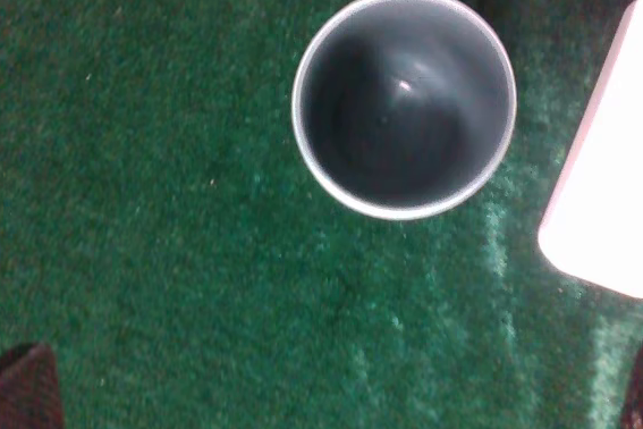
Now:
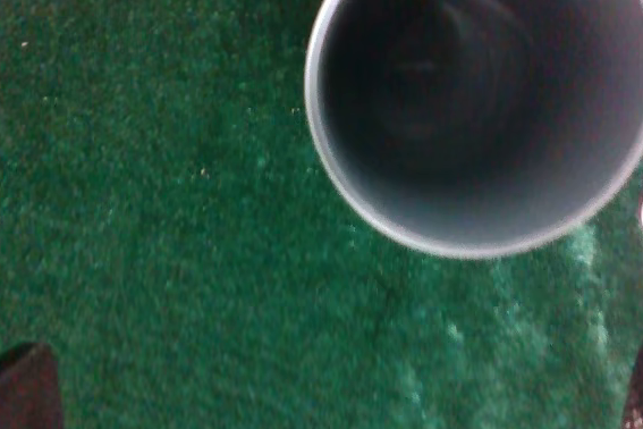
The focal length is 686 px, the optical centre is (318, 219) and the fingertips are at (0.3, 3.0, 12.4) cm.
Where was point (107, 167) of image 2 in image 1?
[139, 174]
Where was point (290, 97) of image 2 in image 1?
[283, 131]
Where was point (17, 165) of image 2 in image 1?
[70, 167]
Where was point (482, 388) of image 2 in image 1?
[416, 370]
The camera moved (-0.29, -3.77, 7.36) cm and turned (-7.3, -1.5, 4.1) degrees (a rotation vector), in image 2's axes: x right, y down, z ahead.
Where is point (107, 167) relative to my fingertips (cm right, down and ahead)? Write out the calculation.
Match in image 1: (139, 174)
Lens distortion: small
Without the rotation = (139, 174) rotated by (7.3, 1.5, -4.1) degrees = (150, 98)
Parallax in y = 98 − 167 = -69 px
Pixels from centre = 98 − 219 = -121 px
Depth = (focal length × move down − pixels from centre × move ahead) / parallax = (686 × (-3.77) − (-121) × 7.36) / (-69) = (-2586.22 − (-890.56)) / (-69) = -1695.66 / (-69) = 24.6 cm
Right of the camera = (x − centre x) × depth / focal length = (107 − 318) × 24.6 / 686 = -7.6 cm
Down from the camera = (y − centre y) × depth / focal length = (167 − 219) × 24.6 / 686 = -1.9 cm
From the fingertips = (right, down, depth) − fingertips = (-7.6, -1.9, 24.6) − (0.3, 3.0, 12.4) = (-7.9, -4.9, 12.2) cm
Between the fingers? no
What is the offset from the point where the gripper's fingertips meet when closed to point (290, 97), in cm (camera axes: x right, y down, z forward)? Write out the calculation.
Match in image 1: (283, 131)
Lens distortion: small
Without the rotation = (283, 131) rotated by (7.3, 1.5, -4.1) degrees = (291, 43)
Parallax in y = 43 − 97 = -54 px
Pixels from centre = 43 − 219 = -176 px
Depth = (focal length × move down − pixels from centre × move ahead) / parallax = (686 × (-3.77) − (-176) × 7.36) / (-54) = (-2586.22 − (-1295.36)) / (-54) = -1290.86 / (-54) = 23.9 cm
Right of the camera = (x − centre x) × depth / focal length = (290 − 318) × 23.9 / 686 = -1.0 cm
Down from the camera = (y − centre y) × depth / focal length = (97 − 219) × 23.9 / 686 = -4.3 cm
From the fingertips = (right, down, depth) − fingertips = (-1.0, -4.3, 23.9) − (0.3, 3.0, 12.4) = (-1.3, -7.3, 11.5) cm
Between the fingers? no
